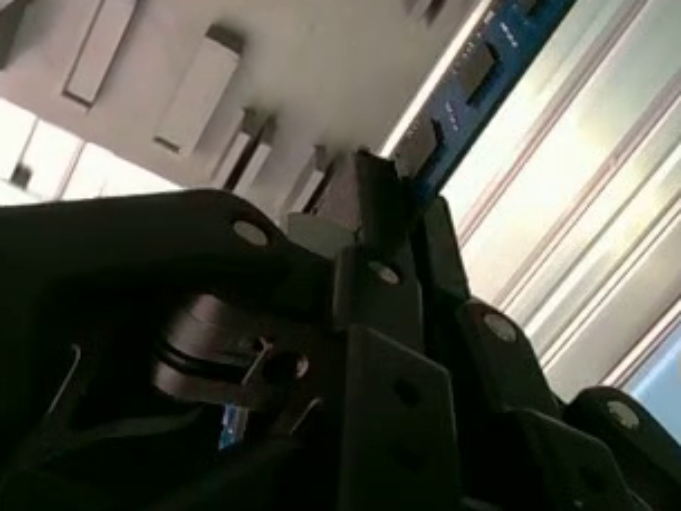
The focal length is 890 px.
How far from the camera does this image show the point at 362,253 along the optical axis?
0.128 metres

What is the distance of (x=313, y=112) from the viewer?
395mm

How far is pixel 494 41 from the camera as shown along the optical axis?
0.519ft

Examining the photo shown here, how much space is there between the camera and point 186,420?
0.362 feet

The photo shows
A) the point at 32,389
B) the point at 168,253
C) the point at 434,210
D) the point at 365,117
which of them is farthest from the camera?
the point at 365,117

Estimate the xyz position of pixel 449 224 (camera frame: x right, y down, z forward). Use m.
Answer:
(0.019, -0.005, 0.156)

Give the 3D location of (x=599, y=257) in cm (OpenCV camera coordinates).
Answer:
(12.7, 0.1, 43.8)

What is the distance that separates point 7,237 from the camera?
0.093 m

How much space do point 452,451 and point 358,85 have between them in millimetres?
311

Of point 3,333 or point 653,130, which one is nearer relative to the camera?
point 3,333

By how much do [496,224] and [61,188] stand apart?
0.209 metres

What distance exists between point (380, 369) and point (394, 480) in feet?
0.059

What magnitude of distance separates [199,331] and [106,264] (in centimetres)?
1.8

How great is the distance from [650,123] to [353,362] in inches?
13.51

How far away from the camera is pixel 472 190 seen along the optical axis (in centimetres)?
42.0

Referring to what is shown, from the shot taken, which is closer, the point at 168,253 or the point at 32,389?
the point at 32,389

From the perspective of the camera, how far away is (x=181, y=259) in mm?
105

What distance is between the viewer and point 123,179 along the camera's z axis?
418mm

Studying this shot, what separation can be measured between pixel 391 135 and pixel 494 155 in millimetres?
50

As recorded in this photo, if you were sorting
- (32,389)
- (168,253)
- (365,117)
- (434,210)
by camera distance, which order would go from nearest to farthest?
(32,389) < (168,253) < (434,210) < (365,117)

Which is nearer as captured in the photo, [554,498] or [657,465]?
[554,498]

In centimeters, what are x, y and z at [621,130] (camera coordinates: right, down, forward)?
(12.7, -5.7, 40.5)

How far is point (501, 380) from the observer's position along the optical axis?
0.119 m
